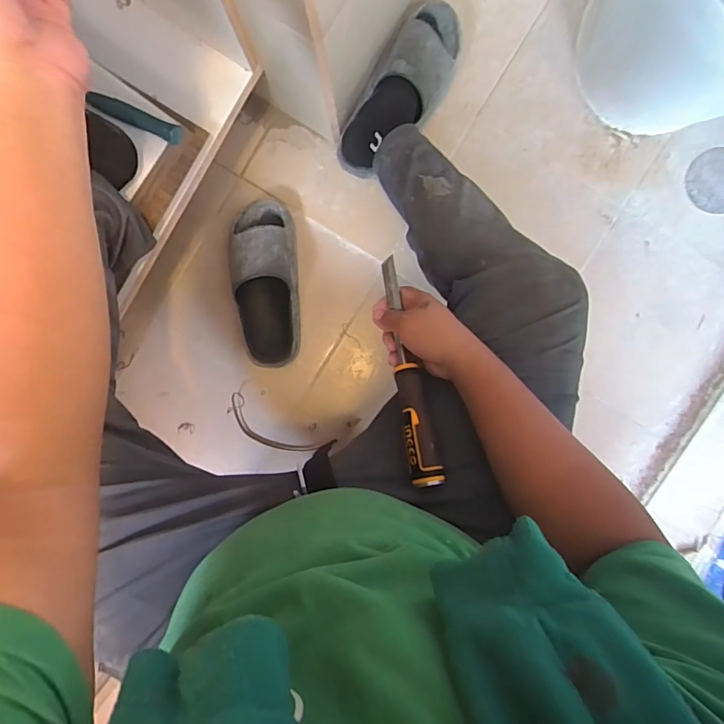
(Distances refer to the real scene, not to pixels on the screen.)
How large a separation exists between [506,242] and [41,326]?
0.481 m

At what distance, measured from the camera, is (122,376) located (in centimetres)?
82.7

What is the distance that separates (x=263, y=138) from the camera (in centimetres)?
79.5

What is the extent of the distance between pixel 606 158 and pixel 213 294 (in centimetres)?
73.7

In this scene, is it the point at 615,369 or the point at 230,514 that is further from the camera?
the point at 615,369

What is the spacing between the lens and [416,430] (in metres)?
0.475

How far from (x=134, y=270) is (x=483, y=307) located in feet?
1.639

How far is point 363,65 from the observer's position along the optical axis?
0.695 m

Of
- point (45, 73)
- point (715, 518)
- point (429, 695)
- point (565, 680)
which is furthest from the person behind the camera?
point (715, 518)

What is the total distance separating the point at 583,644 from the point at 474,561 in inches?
3.08

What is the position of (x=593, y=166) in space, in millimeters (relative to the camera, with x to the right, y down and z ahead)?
(403, -340, 786)

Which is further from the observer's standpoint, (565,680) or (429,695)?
(429,695)

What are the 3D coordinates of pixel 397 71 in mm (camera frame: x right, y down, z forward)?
(54, -444, 689)

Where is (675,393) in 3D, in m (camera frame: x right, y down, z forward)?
(0.537, 0.053, 0.775)

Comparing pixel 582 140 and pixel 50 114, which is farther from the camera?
pixel 582 140

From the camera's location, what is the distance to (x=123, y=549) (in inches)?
17.82

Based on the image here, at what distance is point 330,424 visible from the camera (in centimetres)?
82.2

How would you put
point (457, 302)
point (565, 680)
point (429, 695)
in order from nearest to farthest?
point (565, 680), point (429, 695), point (457, 302)

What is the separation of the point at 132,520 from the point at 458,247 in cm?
47.6

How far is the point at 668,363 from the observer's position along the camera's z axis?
0.769 meters

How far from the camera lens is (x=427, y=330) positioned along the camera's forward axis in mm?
470

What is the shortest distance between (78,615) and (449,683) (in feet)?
0.661

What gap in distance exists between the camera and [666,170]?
77.5 cm
